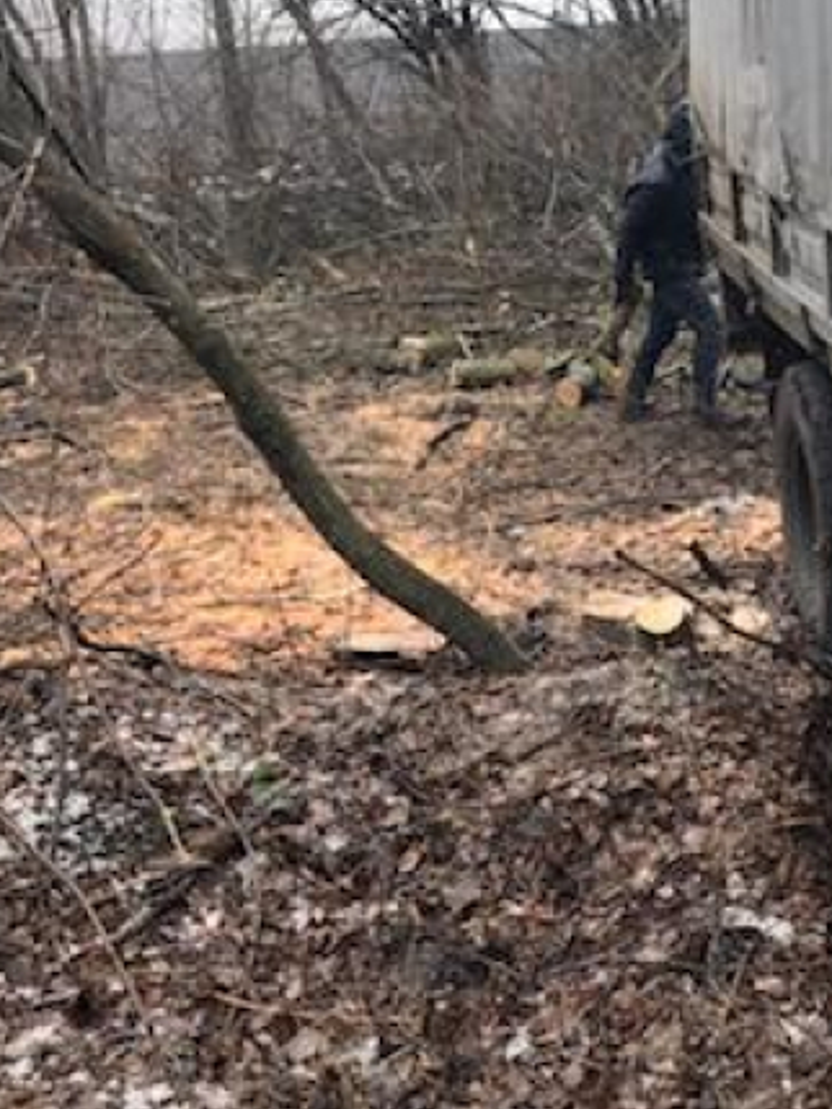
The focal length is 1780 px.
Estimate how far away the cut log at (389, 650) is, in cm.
585.9
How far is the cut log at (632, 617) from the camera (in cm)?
615.2
